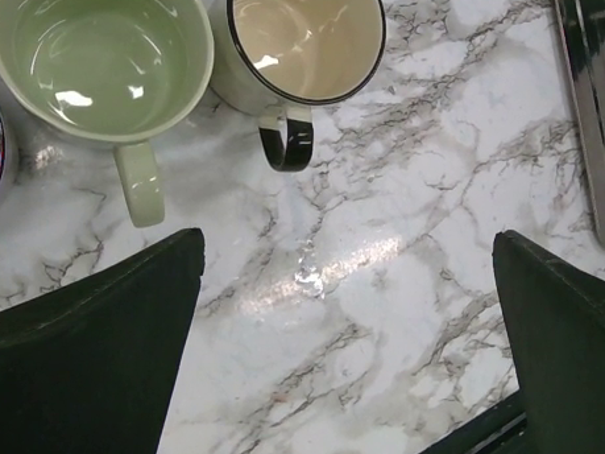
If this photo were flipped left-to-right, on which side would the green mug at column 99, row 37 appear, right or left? right
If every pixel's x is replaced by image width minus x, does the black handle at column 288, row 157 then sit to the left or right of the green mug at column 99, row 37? left
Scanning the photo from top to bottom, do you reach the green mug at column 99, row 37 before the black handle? yes
